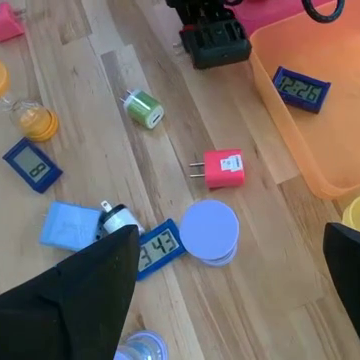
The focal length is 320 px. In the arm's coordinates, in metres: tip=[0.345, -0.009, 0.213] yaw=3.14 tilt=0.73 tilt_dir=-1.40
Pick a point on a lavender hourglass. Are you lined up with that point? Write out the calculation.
Lavender hourglass: at (209, 232)
Spot straight below the gripper: (252, 278)
Offset right in the picture ≈ -0.028 m
Offset up in the picture ≈ 0.026 m
Picture right, in the arm's axes = (cos(yaw), sin(yaw)) = (cos(3.14), sin(3.14)) = (-1.000, 0.002)
Picture up, in the arm's axes = (-sin(yaw), cos(yaw)) = (-0.002, -1.000)
Move = offset right × picture right + offset up × picture up = -0.028 × (-1.000, 0.002) + 0.026 × (-0.002, -1.000) = (0.028, -0.026) m
Goal = tip + move = (0.345, -0.009) + (0.028, -0.026) = (0.373, -0.035) m
Length of the move = √(0.028² + (-0.026)²) = 0.038 m
Lined up (within 0.02 m)? 0.038 ≥ 0.02, so no
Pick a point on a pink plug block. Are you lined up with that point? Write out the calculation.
Pink plug block: at (225, 167)
Spot straight below the gripper: (252, 278)
Offset right in the picture ≈ -0.021 m
Offset up in the picture ≈ 0.103 m
Picture right, in the arm's axes = (cos(yaw), sin(yaw)) = (cos(3.14), sin(3.14)) = (-1.000, 0.002)
Picture up, in the arm's axes = (-sin(yaw), cos(yaw)) = (-0.002, -1.000)
Move = offset right × picture right + offset up × picture up = -0.021 × (-1.000, 0.002) + 0.103 × (-0.002, -1.000) = (0.021, -0.103) m
Goal = tip + move = (0.345, -0.009) + (0.021, -0.103) = (0.366, -0.112) m
Length of the move = √(0.021² + (-0.103)²) = 0.105 m
Lined up (within 0.02 m)? 0.105 ≥ 0.02, so no
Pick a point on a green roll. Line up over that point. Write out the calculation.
Green roll: at (143, 110)
Spot straight below the gripper: (252, 278)
Offset right in the picture ≈ -0.110 m
Offset up in the picture ≈ 0.175 m
Picture right, in the arm's axes = (cos(yaw), sin(yaw)) = (cos(3.14), sin(3.14)) = (-1.000, 0.002)
Picture up, in the arm's axes = (-sin(yaw), cos(yaw)) = (-0.002, -1.000)
Move = offset right × picture right + offset up × picture up = -0.110 × (-1.000, 0.002) + 0.175 × (-0.002, -1.000) = (0.110, -0.175) m
Goal = tip + move = (0.345, -0.009) + (0.110, -0.175) = (0.455, -0.184) m
Length of the move = √(0.110² + (-0.175)²) = 0.207 m
Already lined up (within 0.02 m)? 0.207 ≥ 0.02, so no
